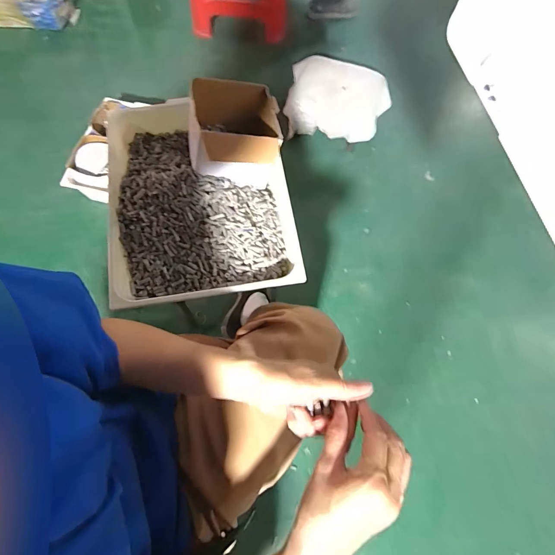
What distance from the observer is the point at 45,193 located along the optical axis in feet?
3.480

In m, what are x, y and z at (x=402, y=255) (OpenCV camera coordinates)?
(0.395, -0.074, 1.053)

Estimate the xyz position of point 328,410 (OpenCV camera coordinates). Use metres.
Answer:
(0.052, 0.136, 0.350)

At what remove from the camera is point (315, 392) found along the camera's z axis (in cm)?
33.9

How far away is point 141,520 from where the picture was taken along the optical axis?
0.362 meters

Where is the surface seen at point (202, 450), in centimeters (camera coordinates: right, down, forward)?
(-9.4, 21.4, 41.9)

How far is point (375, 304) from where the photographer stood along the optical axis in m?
1.017

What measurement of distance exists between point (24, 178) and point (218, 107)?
0.941 m

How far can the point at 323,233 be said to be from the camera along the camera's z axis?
1.088 meters

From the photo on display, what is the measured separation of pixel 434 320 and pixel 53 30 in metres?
1.767

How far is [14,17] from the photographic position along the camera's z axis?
1.159 m

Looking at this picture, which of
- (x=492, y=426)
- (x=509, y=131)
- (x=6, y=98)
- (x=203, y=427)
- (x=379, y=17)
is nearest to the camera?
(x=509, y=131)

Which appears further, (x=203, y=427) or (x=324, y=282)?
(x=324, y=282)

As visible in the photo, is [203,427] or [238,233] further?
[238,233]

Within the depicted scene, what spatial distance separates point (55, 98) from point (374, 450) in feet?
4.928

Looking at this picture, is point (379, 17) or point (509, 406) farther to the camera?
point (379, 17)

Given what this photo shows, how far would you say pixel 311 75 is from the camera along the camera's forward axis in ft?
3.498

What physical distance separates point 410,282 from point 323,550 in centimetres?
83.5

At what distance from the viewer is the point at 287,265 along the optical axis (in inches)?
20.92

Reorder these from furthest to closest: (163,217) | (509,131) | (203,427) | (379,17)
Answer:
1. (379,17)
2. (163,217)
3. (203,427)
4. (509,131)

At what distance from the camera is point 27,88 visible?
3.706ft

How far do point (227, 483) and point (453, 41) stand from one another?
547mm

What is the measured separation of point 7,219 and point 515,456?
1.631 meters
